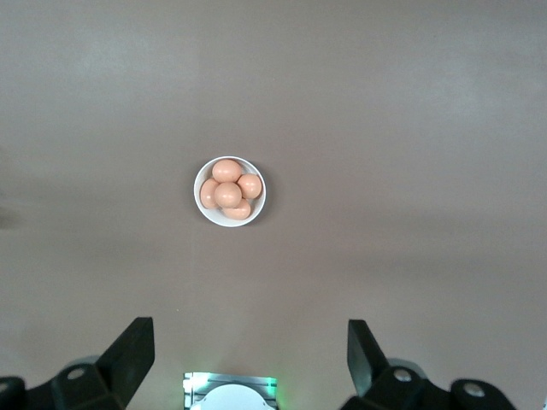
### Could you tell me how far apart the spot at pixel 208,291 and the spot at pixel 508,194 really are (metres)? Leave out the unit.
0.582

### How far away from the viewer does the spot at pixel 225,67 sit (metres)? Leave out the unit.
0.542

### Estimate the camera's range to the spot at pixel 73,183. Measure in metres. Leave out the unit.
0.594

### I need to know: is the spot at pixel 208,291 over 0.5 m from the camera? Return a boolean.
true

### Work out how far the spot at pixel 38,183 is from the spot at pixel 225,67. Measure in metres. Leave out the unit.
0.399

